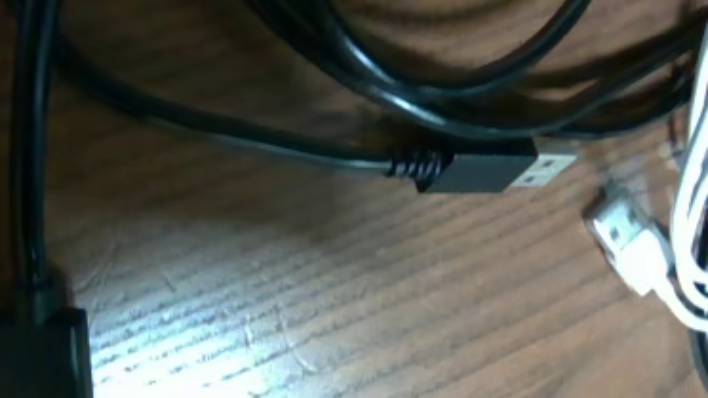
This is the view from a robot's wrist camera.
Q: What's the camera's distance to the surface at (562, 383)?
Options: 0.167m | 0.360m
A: 0.167m
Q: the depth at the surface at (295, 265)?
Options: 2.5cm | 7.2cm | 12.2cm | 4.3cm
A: 12.2cm
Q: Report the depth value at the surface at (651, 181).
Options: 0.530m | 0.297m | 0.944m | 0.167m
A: 0.167m
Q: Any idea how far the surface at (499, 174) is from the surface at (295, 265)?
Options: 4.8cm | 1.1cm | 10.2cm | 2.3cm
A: 4.8cm
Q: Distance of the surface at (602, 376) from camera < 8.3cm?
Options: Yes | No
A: No
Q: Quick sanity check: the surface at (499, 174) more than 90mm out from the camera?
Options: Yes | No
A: Yes
